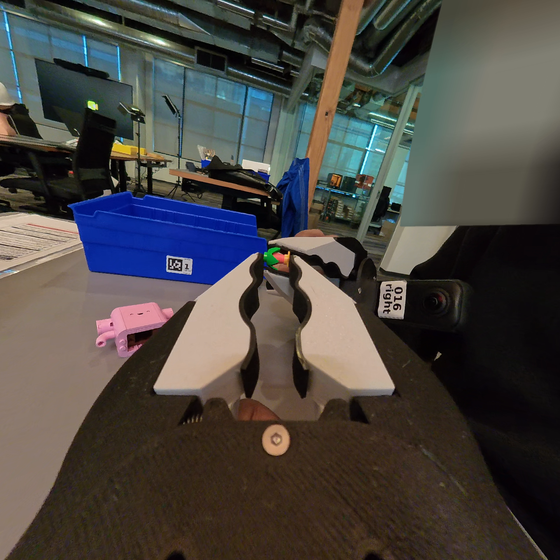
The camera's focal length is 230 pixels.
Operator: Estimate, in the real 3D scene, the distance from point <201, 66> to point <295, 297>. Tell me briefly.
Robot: roughly 674.5 cm
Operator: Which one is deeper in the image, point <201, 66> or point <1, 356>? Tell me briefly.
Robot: Farther: point <201, 66>
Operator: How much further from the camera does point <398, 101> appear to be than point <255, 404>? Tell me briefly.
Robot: Just about 382.9 cm.
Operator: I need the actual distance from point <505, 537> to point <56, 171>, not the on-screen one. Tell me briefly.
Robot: roughly 281.1 cm
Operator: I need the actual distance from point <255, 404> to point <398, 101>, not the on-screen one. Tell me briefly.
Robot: Somewhere around 539.1 cm.
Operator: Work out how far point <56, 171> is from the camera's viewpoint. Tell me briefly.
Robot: It's roughly 192.4 cm from the lens.
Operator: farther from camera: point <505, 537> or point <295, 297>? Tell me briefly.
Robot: Point <295, 297> is more distant.
